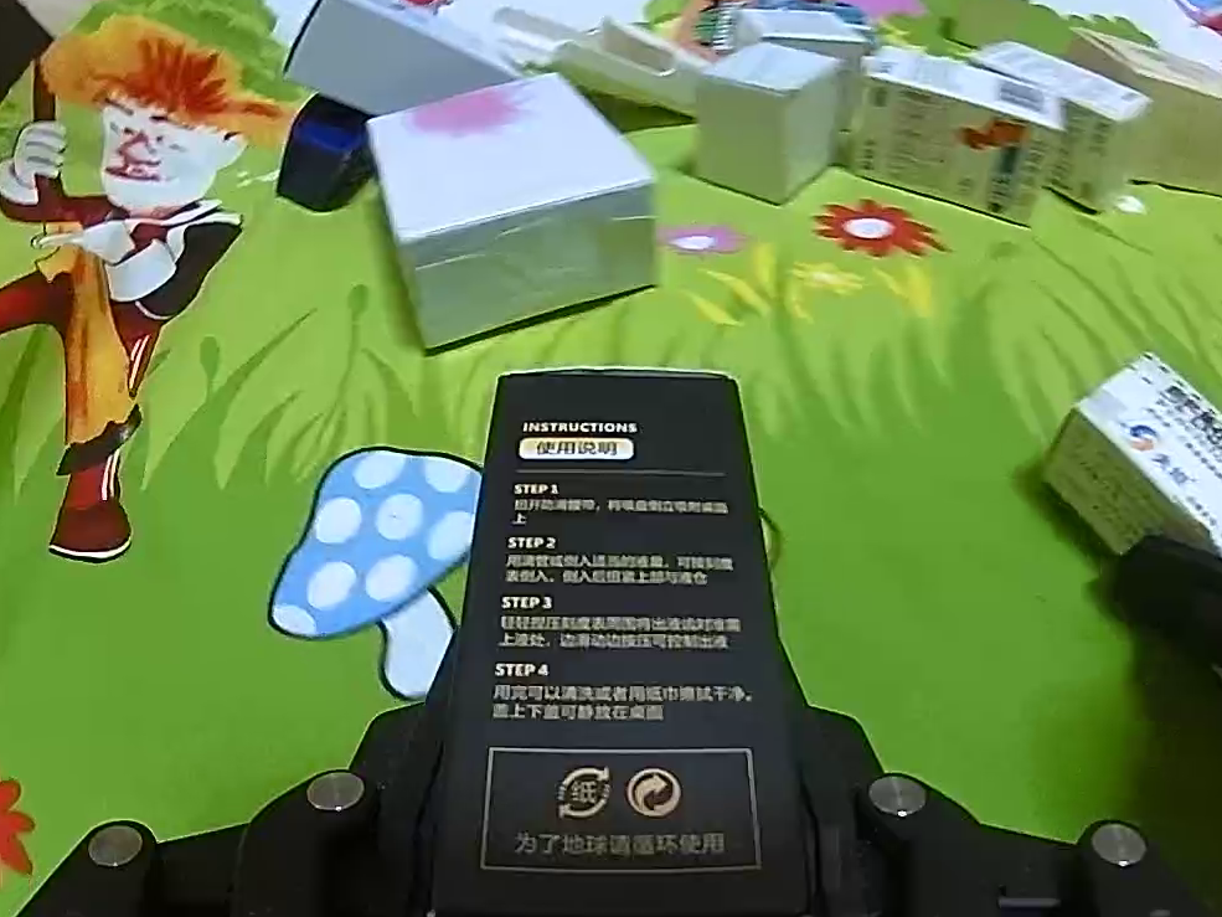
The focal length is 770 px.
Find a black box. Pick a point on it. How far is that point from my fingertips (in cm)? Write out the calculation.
Where the fingertips would meet: at (611, 642), depth ≈ 13.1 cm
Black box: at (617, 645), depth ≈ 8.7 cm
Ahead = object depth - fingertip depth = 8.7 - 13.1 = -4.4 cm
Right of the fingertips ≈ 0.1 cm
Down from the fingertips ≈ -1.1 cm
Distance = sqrt(ahead^2 + right^2 + down^2) = sqrt((-4.4)^2 + 0.1^2 + (-1.1)^2) = 4.5 cm
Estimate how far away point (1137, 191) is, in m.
0.254
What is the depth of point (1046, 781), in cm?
11.2
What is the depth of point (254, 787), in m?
0.117
